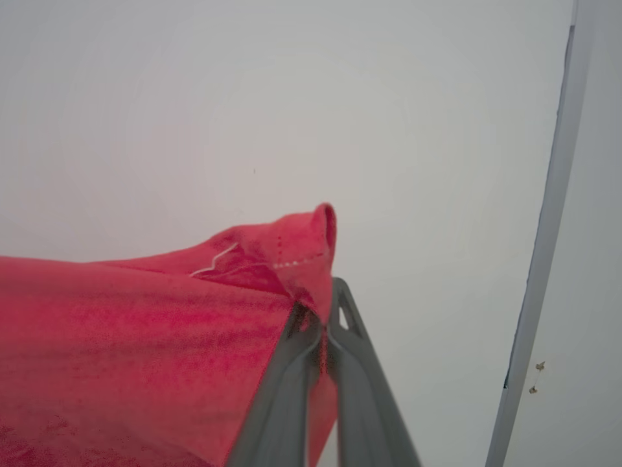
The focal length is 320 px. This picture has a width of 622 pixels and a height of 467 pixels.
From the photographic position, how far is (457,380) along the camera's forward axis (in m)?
0.35

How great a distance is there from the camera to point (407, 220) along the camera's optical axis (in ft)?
1.16

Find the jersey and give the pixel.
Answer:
(97, 323)

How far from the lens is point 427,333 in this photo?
1.094ft

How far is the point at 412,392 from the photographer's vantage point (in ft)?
1.11

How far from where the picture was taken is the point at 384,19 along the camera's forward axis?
32.1cm

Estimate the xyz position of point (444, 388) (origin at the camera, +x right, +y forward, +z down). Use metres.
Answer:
(0.146, 0.344, 0.170)

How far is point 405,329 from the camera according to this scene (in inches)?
12.92

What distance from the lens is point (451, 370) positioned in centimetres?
34.3

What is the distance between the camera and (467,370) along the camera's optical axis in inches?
13.79

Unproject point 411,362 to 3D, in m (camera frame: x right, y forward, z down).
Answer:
(0.105, 0.330, 0.134)
